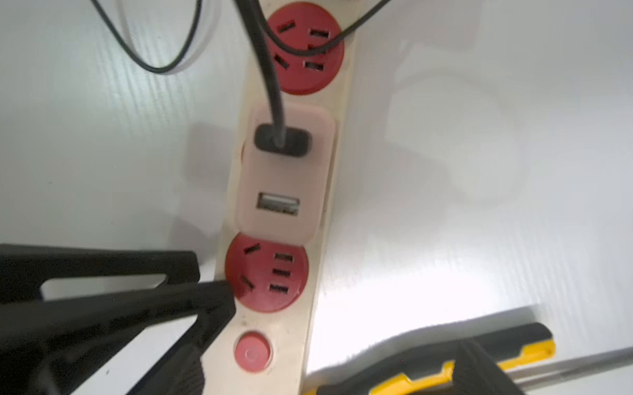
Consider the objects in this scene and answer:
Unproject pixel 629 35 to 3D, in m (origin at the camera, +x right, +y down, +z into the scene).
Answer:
(0.155, -0.075, 0.164)

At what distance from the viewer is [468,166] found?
6.97 inches

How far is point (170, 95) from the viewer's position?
0.19 meters

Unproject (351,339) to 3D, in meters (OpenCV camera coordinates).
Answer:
(0.018, 0.068, 0.189)

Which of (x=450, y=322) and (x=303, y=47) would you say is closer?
(x=303, y=47)

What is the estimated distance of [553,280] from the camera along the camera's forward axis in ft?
0.58

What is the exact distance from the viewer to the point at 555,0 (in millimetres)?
167

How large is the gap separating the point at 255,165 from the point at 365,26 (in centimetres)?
9.9

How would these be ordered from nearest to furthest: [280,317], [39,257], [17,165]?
[39,257], [280,317], [17,165]

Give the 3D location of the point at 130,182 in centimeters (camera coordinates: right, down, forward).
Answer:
(-10.3, -0.9, 19.7)

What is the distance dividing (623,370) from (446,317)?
0.292 ft

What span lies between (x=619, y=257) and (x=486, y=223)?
0.216ft

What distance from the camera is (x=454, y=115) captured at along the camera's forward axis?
17.6 cm

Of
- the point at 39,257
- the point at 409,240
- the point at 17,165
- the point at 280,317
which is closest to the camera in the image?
the point at 39,257

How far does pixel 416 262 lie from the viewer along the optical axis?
0.600ft

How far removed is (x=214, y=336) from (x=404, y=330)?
9.5cm

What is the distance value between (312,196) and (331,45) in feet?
0.20

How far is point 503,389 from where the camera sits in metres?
0.08

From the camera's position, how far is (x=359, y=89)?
0.18 metres

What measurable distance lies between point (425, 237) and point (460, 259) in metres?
0.02

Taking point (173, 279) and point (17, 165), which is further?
point (17, 165)

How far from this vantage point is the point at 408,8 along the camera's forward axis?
0.17m

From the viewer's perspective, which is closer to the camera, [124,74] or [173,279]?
[173,279]
